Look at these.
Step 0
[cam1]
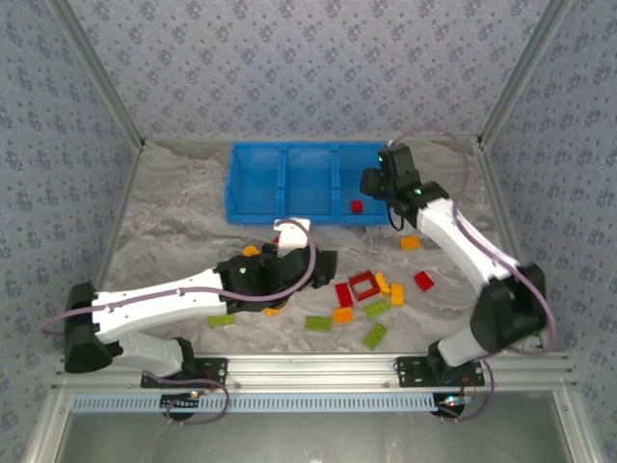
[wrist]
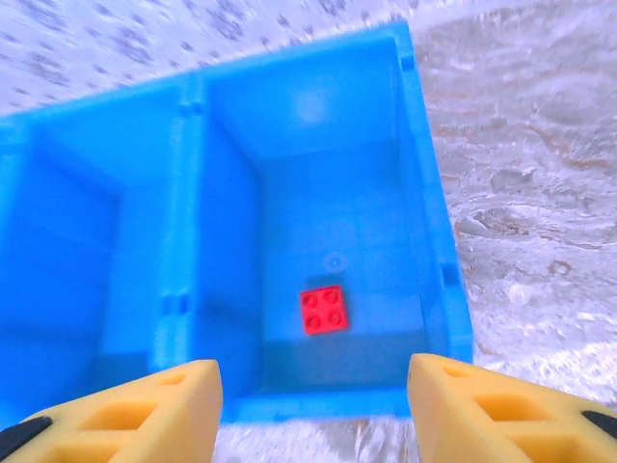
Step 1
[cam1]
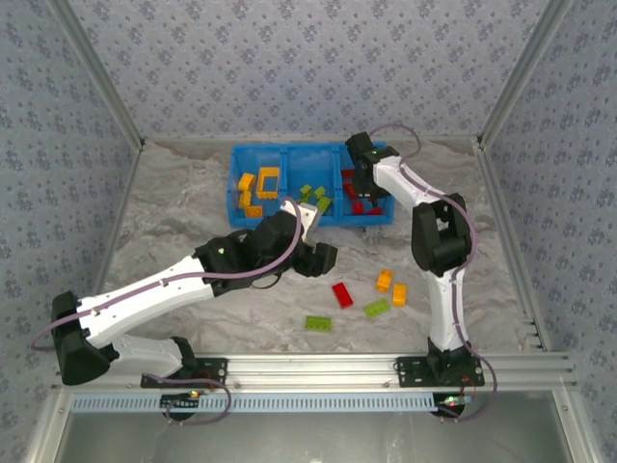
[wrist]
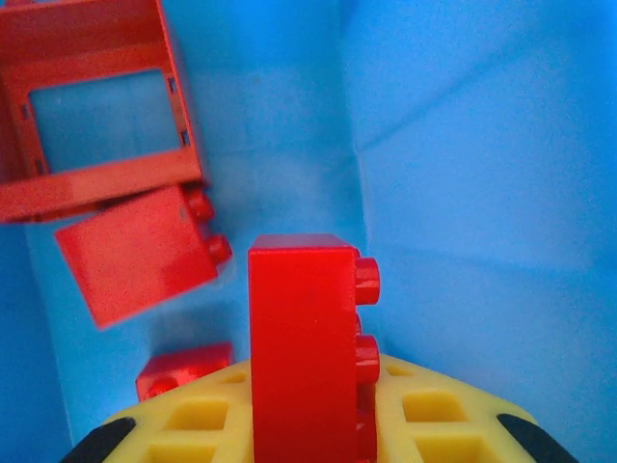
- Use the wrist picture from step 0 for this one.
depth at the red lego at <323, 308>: 27.8 centimeters
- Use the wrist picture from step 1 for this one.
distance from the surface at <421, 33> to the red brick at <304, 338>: 7.8 centimeters
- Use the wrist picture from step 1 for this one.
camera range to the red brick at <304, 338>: 6.4 centimeters
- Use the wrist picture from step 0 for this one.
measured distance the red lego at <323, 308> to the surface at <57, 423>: 22.4 centimeters
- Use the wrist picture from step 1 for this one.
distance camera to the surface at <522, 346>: 7.4 centimeters
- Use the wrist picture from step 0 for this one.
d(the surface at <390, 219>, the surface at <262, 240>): 11.2 centimeters
